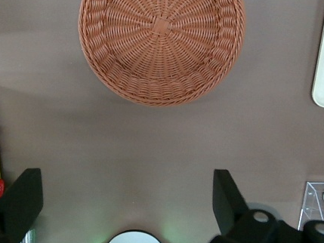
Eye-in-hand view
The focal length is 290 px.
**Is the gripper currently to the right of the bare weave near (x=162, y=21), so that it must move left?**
no

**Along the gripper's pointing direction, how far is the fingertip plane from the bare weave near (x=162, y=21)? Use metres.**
I'd say 0.414 m.

